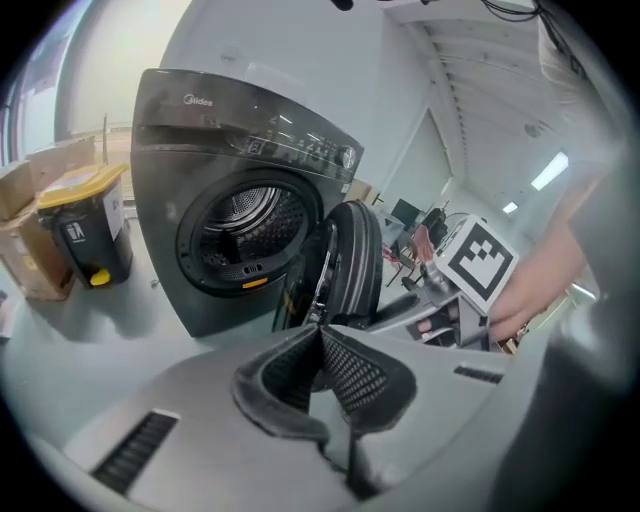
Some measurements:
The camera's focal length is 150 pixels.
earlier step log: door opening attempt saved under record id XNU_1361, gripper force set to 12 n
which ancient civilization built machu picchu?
the inca

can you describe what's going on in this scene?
a dark grey midea front-loading machine stands in a white room with its round door hanging open, and the gripper is in the foreground. on the right, someone's hand is by a device with a black and white square marker on it. cardboard boxes and a black bin with a yellow lid sit on the left.

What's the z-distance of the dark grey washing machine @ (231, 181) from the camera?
Around 27.7 centimetres.

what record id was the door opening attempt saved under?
the door opening attempt was saved under record id XNU_1361.

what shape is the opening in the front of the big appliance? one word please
round

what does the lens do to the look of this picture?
strong fisheye distortion with dark corners

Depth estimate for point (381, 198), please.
Around 187.1 centimetres.

